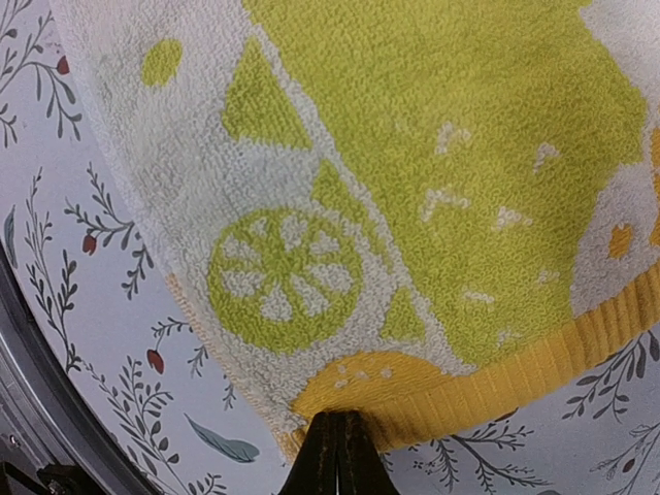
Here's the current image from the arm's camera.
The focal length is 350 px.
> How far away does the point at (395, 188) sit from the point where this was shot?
~76mm.
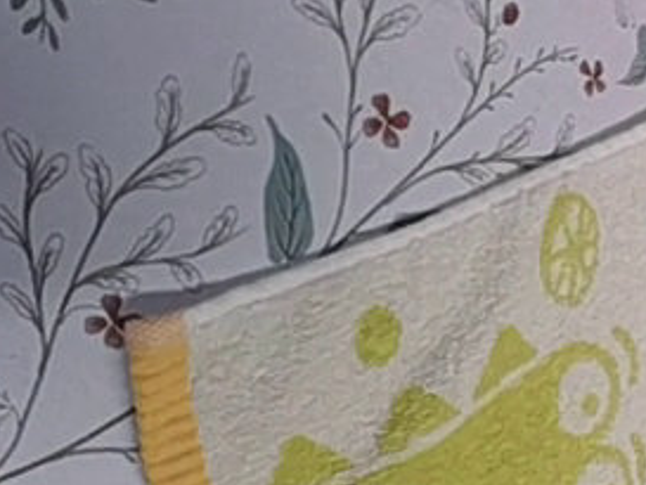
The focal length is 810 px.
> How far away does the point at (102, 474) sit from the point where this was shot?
~177mm.
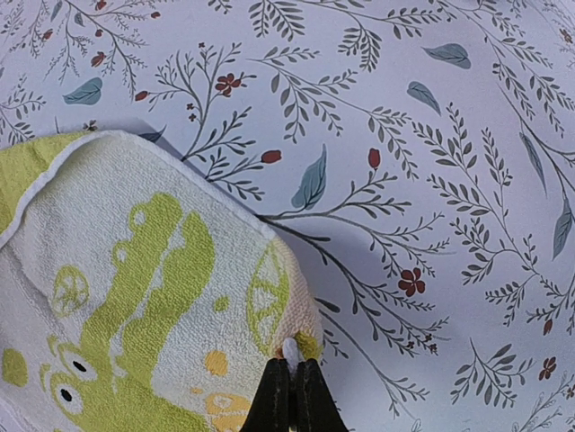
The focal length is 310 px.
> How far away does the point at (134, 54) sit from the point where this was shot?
~154mm.
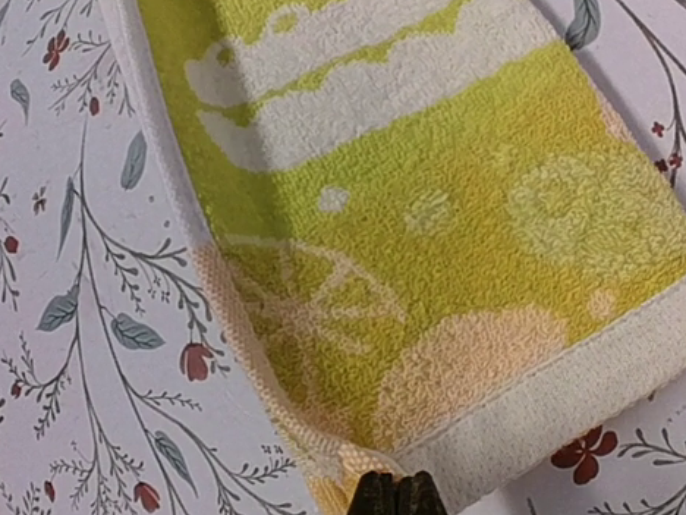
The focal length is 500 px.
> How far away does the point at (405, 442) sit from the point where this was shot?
~119mm.
